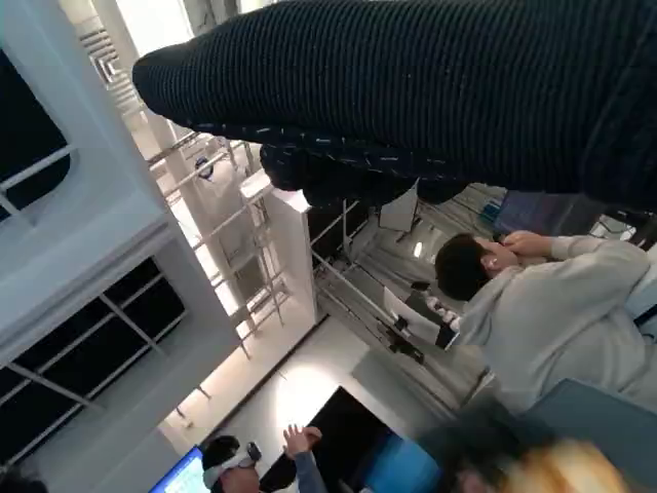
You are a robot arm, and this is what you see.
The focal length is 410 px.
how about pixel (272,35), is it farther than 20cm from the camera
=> no
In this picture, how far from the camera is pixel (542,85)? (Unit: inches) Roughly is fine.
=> Estimated at 2in.
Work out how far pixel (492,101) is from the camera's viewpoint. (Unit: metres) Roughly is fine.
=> That's 0.06m.
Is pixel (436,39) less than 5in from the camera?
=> yes
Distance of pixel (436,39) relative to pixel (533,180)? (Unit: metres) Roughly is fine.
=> My estimate is 0.03m.
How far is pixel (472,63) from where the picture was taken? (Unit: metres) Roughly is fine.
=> 0.06m from the camera.
